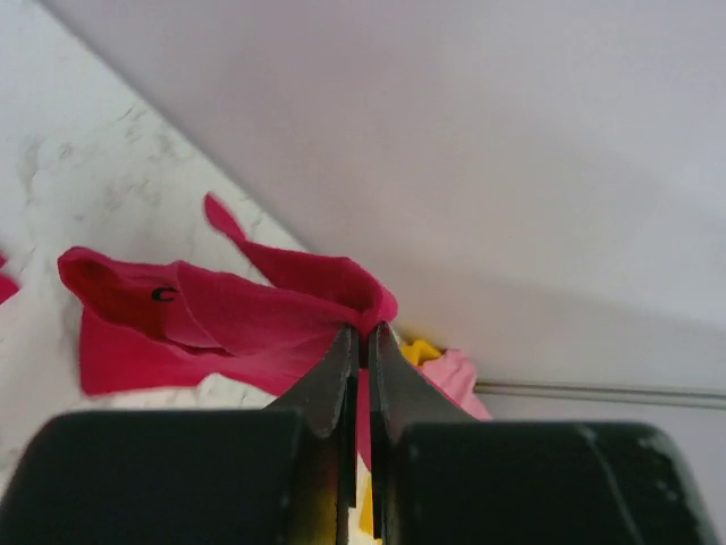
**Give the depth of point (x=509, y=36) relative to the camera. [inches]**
14.5 in, roughly.

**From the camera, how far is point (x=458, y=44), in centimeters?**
It's roughly 38.6 cm from the lens.

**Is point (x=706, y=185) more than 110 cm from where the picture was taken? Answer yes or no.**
No

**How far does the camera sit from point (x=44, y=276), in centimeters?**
Estimated at 44.6 cm.

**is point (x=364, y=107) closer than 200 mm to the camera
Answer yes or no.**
No

